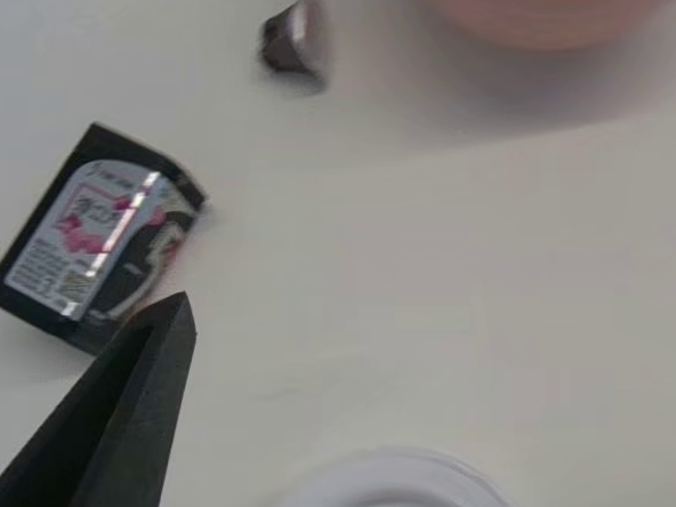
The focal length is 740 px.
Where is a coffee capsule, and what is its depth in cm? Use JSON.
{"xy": [297, 32], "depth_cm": 31.0}
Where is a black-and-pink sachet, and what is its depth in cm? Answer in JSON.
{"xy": [96, 233], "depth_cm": 27.3}
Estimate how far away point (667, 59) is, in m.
0.322
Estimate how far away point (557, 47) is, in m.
0.295
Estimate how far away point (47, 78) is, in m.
0.341
